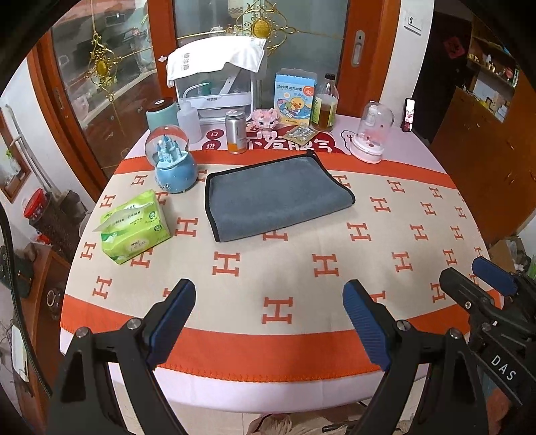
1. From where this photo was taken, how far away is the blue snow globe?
389 mm
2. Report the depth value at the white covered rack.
521 mm
